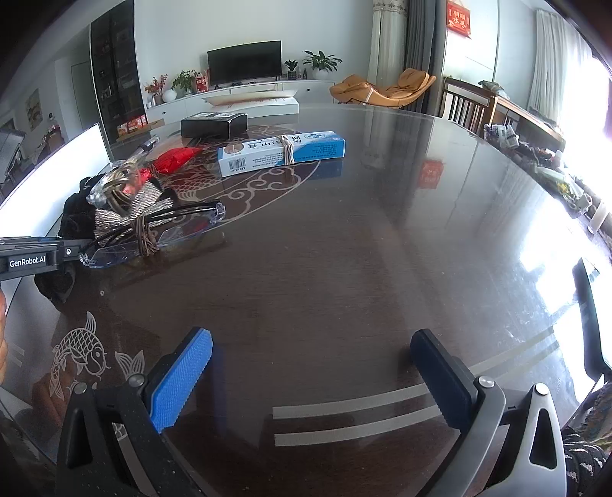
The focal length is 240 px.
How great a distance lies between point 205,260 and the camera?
15.2 cm

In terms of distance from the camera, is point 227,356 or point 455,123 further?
point 455,123

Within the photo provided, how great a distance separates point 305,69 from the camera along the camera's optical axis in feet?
6.866

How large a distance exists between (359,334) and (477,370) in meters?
0.074

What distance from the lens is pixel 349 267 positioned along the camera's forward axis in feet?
0.484

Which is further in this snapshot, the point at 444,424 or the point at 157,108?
the point at 157,108

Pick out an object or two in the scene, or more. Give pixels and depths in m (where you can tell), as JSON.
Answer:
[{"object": "windows", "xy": [597, 69]}, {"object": "glossy table", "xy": [344, 249], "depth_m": 0.159}]

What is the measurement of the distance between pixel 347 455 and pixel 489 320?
11.8 cm

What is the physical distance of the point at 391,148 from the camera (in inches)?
11.51

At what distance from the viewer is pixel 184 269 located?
0.147 m

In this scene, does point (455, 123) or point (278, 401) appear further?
point (455, 123)

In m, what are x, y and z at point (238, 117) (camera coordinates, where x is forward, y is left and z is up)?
(0.307, 0.111, 0.227)

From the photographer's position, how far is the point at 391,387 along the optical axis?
0.319 ft

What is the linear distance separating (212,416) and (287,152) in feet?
0.784

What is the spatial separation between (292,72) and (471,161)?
2.796m

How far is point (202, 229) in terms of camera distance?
0.569 ft

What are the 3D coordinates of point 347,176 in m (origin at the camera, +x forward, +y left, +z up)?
(0.228, -0.039, 0.089)

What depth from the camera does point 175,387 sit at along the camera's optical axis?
0.224 feet
